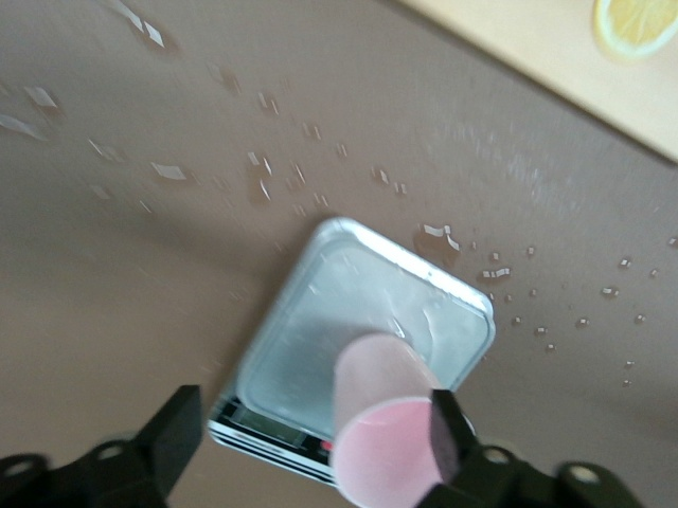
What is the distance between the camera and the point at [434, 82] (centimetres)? 26.7 centimetres
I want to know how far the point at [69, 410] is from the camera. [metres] 0.321 metres
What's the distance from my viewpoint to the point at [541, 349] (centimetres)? 34.1 centimetres
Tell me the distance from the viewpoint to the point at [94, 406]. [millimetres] 322 millimetres
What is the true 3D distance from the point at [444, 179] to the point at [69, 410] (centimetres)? 33.8 centimetres
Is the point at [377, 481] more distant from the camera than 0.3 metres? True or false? false
